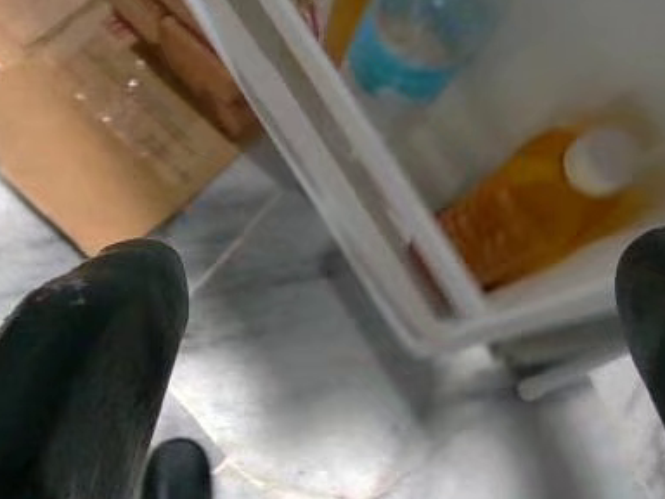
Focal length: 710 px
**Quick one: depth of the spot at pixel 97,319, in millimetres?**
73mm.

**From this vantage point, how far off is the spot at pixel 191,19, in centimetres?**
61.7cm.

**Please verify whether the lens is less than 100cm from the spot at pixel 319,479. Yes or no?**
Yes.

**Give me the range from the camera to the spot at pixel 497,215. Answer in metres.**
0.395m.

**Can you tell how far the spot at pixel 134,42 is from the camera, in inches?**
28.9in.

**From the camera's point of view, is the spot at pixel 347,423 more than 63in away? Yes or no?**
No.

